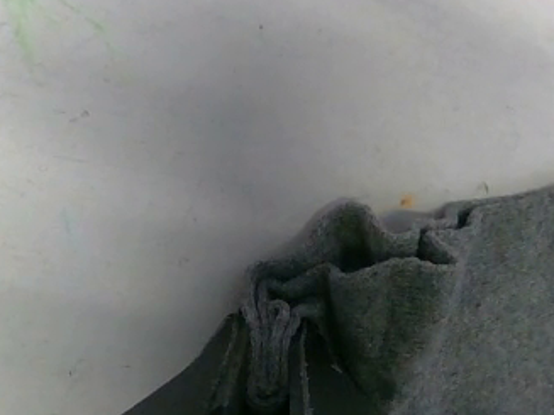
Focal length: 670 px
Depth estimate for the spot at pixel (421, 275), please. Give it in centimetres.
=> 15.0 cm
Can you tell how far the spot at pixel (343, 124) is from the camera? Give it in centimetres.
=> 14.5 cm
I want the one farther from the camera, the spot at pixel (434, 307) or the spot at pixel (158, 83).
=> the spot at pixel (434, 307)
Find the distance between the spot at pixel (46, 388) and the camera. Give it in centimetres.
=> 14.1 cm
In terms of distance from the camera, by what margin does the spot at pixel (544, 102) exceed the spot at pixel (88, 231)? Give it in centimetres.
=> 2.6 cm
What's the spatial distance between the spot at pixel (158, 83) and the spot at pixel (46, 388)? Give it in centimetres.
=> 6.9 cm
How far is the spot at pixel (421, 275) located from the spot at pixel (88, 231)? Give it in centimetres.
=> 7.3 cm
